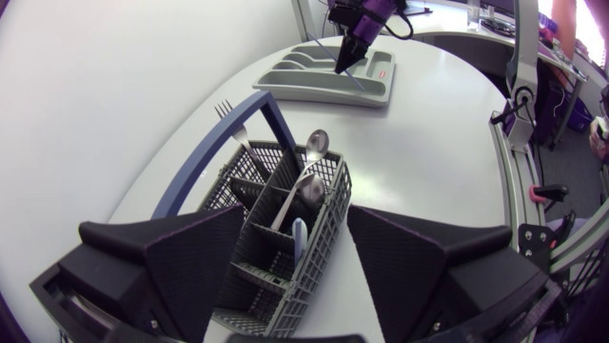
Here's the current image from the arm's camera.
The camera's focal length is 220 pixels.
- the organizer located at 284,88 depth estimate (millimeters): 522
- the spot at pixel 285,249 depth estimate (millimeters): 264
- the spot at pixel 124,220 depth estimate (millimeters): 428
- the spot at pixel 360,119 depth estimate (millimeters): 456
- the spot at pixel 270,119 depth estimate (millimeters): 239
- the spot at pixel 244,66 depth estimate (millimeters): 897
